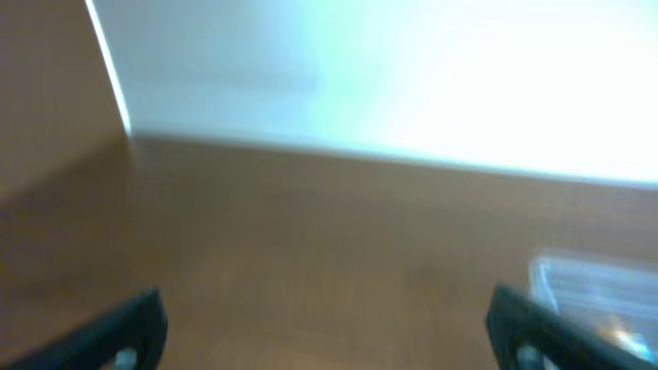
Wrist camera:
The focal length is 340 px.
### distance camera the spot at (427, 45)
Estimated at 0.539 m.

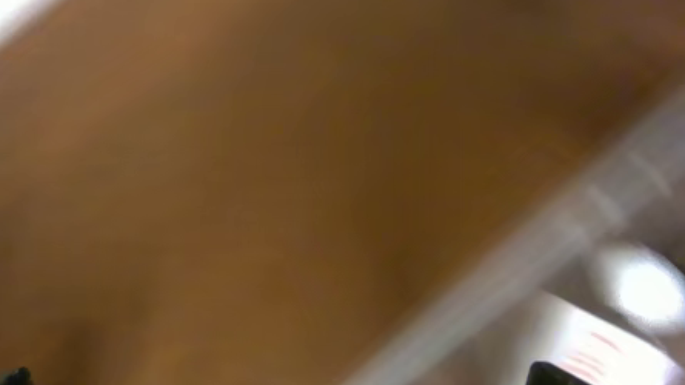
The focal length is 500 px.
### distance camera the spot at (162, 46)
Estimated at 0.384 m.

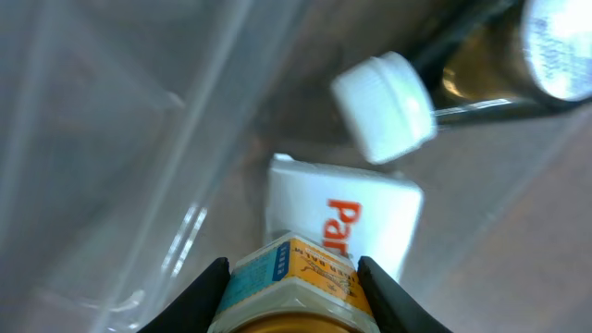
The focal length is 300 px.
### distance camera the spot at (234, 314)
Estimated at 0.068 m.

